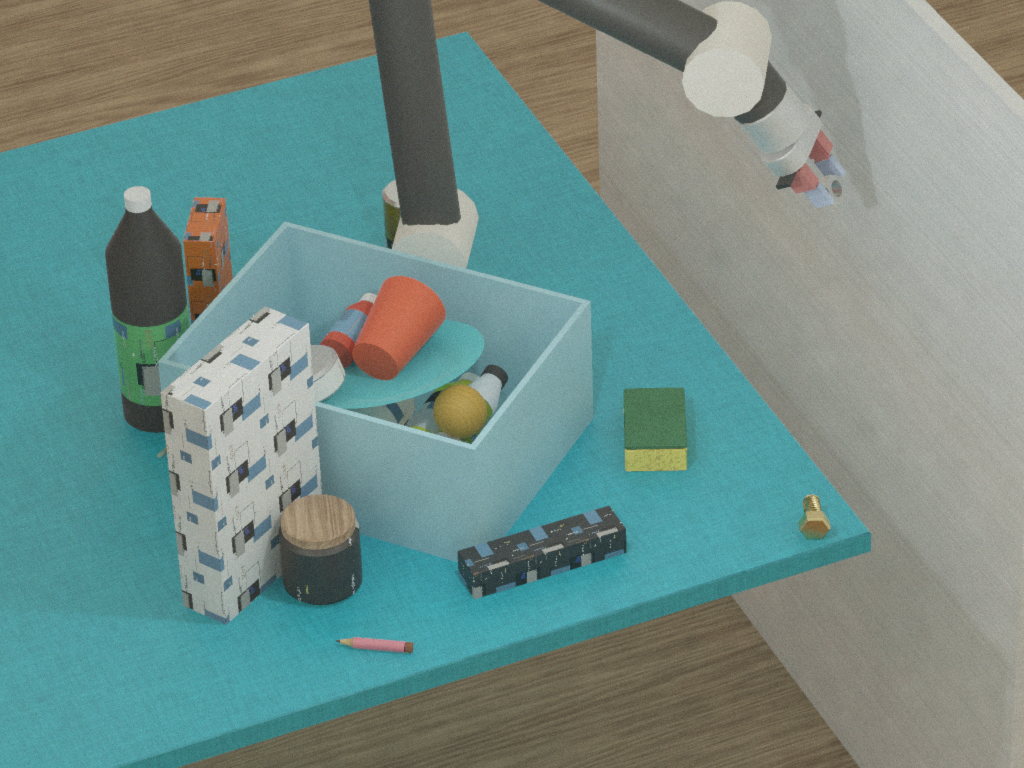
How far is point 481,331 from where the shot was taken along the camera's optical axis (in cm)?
469.4

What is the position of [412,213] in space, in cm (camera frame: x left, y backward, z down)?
(11.7, -472.8, -20.1)

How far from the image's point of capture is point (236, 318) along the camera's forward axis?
4674 millimetres

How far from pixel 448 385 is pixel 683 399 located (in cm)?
27.4

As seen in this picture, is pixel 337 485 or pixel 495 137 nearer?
pixel 337 485

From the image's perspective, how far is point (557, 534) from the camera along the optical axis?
447.6 centimetres

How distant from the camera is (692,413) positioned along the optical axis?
4703 millimetres

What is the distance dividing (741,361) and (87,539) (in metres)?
1.108

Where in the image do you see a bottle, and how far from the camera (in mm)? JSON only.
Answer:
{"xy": [144, 305], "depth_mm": 4594}

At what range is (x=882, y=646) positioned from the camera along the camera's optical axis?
5.112m

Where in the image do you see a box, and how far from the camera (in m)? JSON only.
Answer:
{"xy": [541, 552], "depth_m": 4.452}

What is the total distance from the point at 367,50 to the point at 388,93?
2117mm

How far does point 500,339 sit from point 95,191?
0.695 metres

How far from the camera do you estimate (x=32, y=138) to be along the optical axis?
6.558m

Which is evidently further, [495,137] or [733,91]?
[495,137]

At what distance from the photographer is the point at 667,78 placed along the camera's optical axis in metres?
5.279

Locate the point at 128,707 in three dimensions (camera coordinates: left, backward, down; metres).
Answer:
(0.414, -4.326, 0.349)

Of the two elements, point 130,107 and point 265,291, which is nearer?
point 265,291

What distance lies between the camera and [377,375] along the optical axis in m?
4.585
